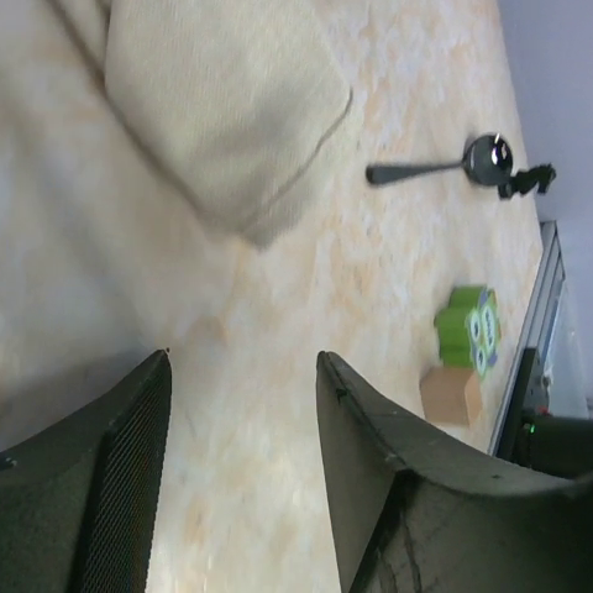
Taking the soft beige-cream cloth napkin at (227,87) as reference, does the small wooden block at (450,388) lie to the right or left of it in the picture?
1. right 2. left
1
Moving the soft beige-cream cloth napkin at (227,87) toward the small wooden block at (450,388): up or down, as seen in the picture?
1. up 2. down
2
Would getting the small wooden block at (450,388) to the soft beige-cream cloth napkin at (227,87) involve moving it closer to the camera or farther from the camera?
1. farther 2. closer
2
